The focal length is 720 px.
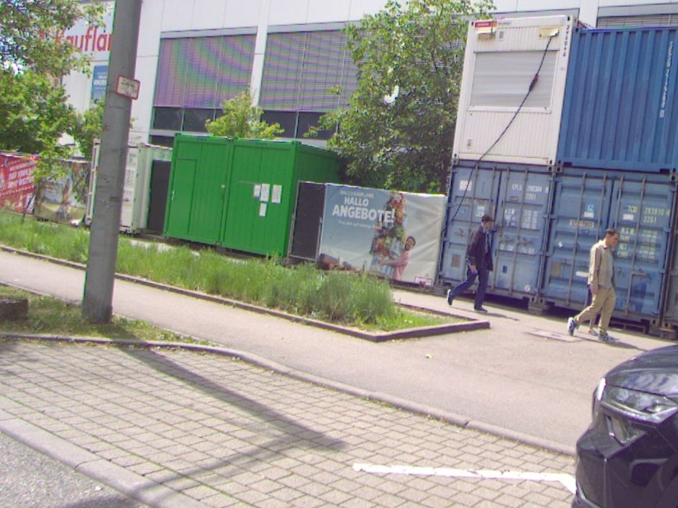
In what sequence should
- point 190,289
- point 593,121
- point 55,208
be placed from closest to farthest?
point 190,289
point 593,121
point 55,208

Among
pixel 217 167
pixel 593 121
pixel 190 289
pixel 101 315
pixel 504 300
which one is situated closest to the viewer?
pixel 101 315

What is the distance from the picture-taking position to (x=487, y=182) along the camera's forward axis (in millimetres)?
14359

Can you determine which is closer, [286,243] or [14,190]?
[286,243]

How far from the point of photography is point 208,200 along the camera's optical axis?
66.8 feet

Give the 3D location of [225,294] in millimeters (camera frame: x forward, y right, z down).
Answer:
(11087, -1602, 576)

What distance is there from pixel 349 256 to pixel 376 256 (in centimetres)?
81

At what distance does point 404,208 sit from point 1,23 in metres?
8.27

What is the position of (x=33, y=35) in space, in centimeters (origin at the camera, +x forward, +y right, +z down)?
(983, -368, -260)

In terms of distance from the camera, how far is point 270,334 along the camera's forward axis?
28.6 ft

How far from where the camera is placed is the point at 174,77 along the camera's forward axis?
124ft

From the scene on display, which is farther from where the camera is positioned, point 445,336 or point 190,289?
point 190,289

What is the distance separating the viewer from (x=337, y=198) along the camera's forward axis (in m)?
17.1

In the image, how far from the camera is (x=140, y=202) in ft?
75.0

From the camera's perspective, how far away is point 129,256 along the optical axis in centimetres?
1366

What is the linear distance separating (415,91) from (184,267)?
789cm

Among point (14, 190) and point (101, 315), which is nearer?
point (101, 315)

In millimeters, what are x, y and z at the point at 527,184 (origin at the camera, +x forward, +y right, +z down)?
(13700, 3672, -1309)

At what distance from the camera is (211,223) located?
20.3 metres

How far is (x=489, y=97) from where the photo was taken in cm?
1439

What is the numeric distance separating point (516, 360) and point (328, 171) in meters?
11.4

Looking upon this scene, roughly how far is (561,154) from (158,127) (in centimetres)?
2903

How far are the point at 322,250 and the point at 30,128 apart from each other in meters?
26.0
